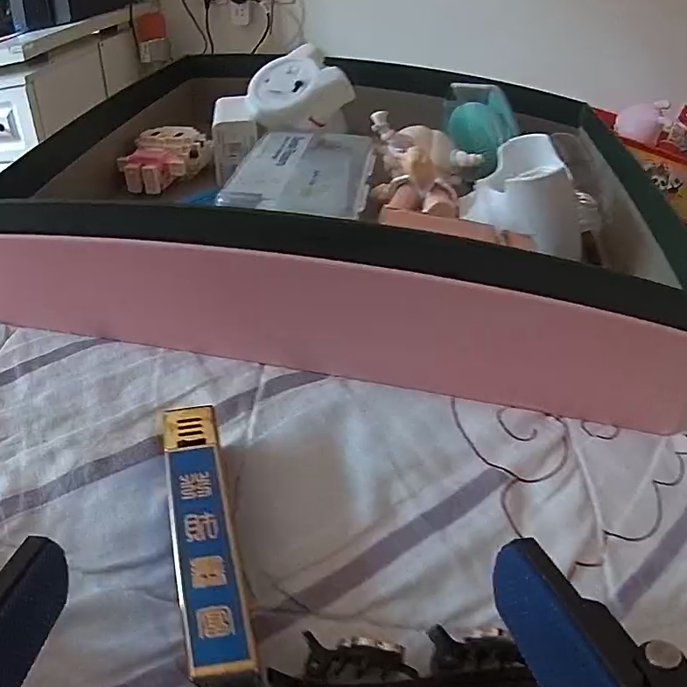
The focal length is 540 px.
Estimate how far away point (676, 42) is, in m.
0.801
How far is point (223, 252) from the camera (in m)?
0.159
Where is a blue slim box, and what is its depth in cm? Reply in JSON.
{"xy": [221, 650], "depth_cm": 10.5}
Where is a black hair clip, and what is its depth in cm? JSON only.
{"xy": [362, 677], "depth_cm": 10.9}
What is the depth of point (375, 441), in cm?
16.5
